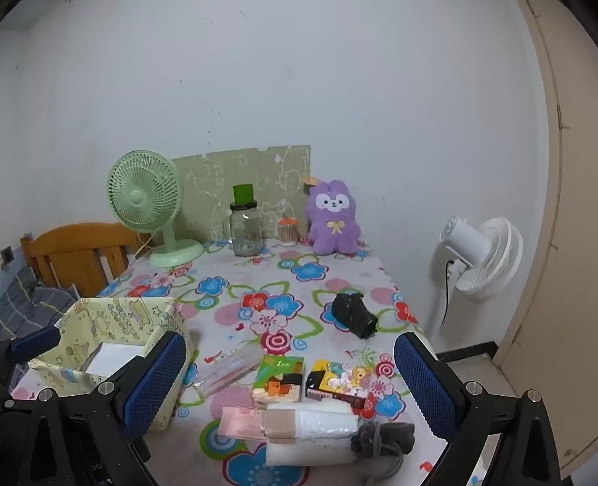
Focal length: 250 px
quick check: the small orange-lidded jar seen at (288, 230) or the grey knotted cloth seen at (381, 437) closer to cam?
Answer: grey knotted cloth
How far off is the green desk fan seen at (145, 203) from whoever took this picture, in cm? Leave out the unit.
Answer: 51.7
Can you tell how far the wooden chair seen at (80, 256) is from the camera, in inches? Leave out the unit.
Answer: 30.0
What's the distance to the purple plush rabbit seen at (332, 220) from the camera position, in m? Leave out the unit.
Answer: 0.648
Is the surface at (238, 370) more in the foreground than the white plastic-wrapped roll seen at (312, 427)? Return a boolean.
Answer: false
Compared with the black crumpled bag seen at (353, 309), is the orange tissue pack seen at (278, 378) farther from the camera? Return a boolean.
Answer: false
